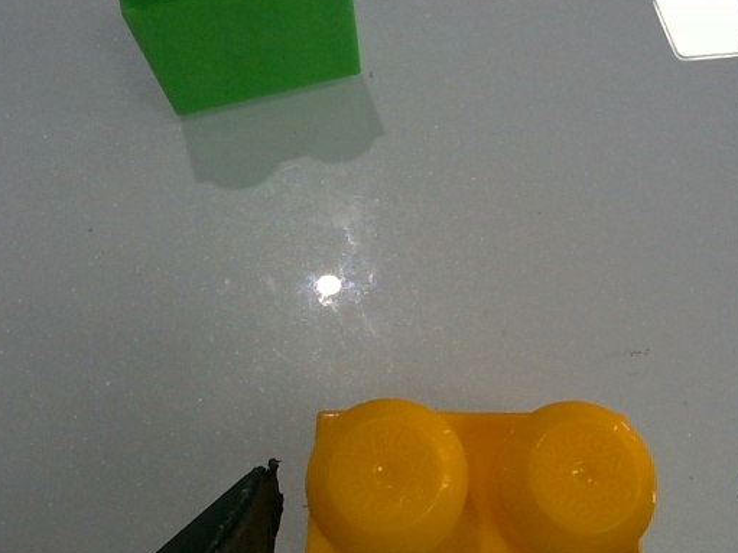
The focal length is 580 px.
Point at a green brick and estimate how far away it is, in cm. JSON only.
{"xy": [241, 41], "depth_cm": 17.0}
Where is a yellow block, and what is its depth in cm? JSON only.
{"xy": [480, 490], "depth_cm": 10.2}
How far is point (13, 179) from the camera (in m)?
0.180
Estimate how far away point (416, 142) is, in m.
0.193
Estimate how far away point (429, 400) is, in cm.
16.1
